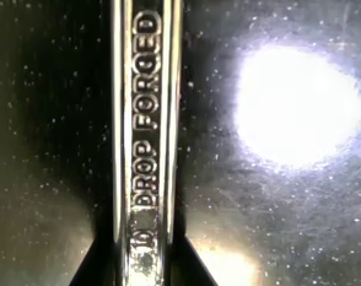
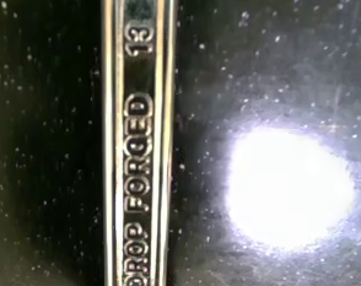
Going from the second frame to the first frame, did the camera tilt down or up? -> down
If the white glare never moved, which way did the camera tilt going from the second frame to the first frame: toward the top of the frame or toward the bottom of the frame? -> toward the bottom of the frame
